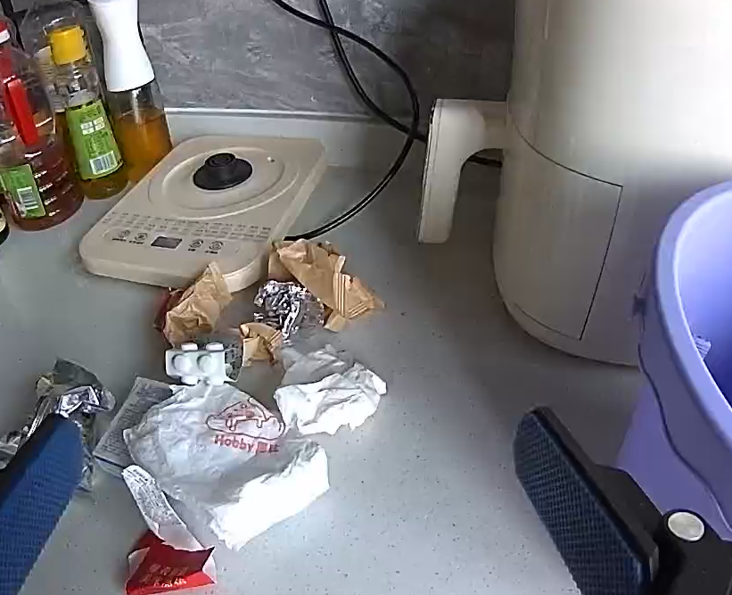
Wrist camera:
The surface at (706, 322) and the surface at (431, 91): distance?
My estimate is 0.344 metres.
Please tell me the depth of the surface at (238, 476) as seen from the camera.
0.253 metres.
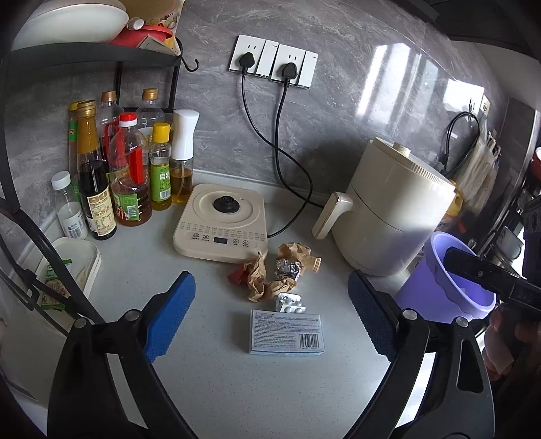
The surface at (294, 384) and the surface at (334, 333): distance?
My estimate is 0.111 metres.
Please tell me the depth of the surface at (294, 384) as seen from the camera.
0.205 metres.
